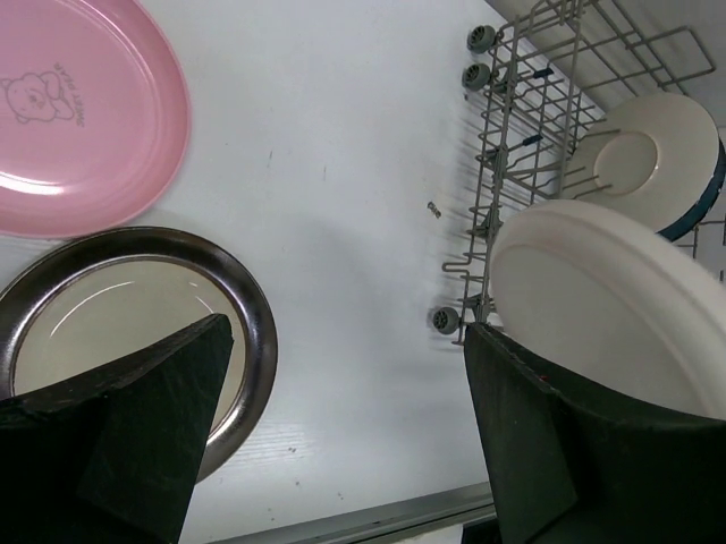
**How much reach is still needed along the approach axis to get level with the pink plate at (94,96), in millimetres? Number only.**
235

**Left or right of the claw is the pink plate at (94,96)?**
left

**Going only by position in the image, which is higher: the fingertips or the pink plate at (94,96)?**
the pink plate at (94,96)

